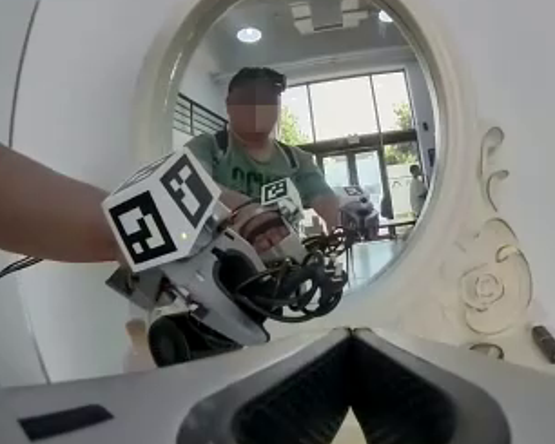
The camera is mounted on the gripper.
distance camera to the spot at 213,231 = 0.281m
closer: the spot at 131,40 or the spot at 180,278 = the spot at 180,278
straight-line distance the spot at 131,40 to the spot at 124,316 = 0.558m
shallower of the spot at 236,294 and the spot at 129,71 = the spot at 236,294
distance from the spot at 180,278 to the spot at 213,231 = 0.059m
the spot at 510,113 camera range = 0.281m
estimated depth of the spot at 124,316 = 0.544m
